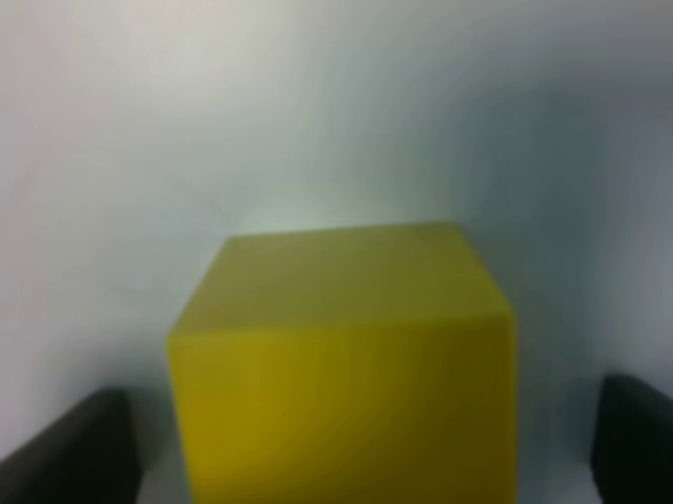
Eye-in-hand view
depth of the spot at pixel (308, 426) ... 8 cm
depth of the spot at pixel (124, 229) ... 12 cm
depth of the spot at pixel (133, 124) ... 11 cm
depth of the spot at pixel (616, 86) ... 11 cm
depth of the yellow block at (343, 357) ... 8 cm
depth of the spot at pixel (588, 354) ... 13 cm
